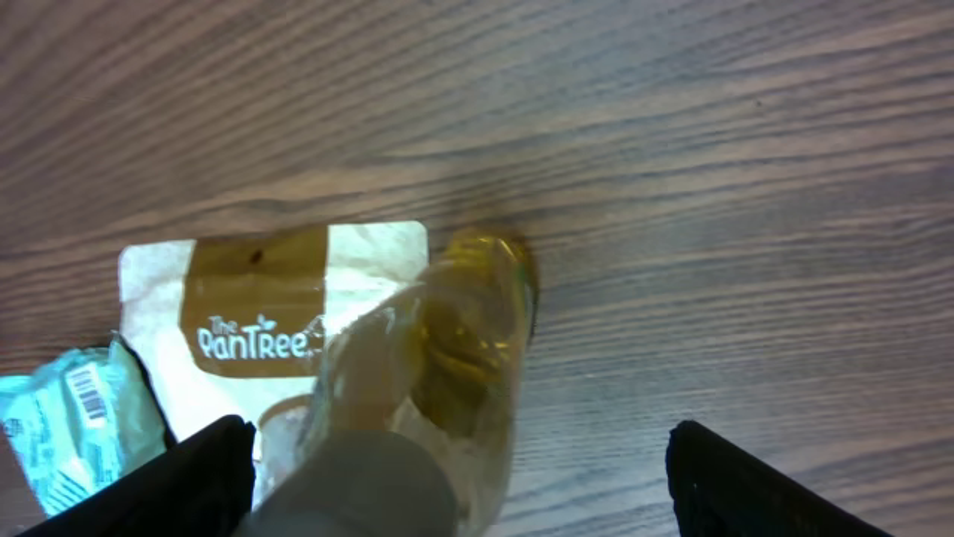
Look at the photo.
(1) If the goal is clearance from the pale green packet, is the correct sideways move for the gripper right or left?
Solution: right
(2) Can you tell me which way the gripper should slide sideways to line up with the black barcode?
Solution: left
